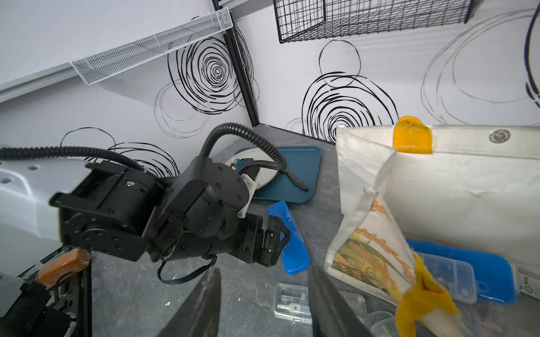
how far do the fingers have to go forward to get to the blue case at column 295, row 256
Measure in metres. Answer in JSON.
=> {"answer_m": 0.185}
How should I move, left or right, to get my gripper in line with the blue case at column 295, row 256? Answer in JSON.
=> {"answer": "right"}
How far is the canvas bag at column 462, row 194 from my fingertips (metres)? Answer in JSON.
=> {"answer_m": 0.264}
